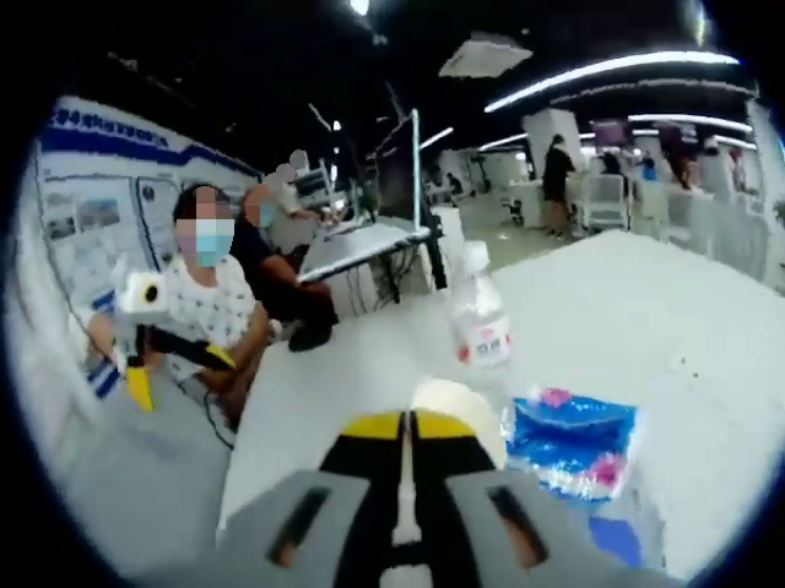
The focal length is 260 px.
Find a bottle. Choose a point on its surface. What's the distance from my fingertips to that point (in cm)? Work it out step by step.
Where the fingertips would meet: pixel (425, 402), depth ≈ 12.8 cm
Bottle: pixel (478, 317), depth ≈ 22.0 cm
Forward = object depth − fingertip depth = 22.0 − 12.8 = 9.2 cm
Right of the fingertips ≈ 5.5 cm
Down from the fingertips ≈ -3.7 cm
Straight-line distance = √(forward² + right² + down²) = √(9.2² + 5.5² + (-3.7)²) = 11.3 cm
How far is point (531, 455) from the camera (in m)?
0.173
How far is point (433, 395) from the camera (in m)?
0.141
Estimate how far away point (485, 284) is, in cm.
21.8
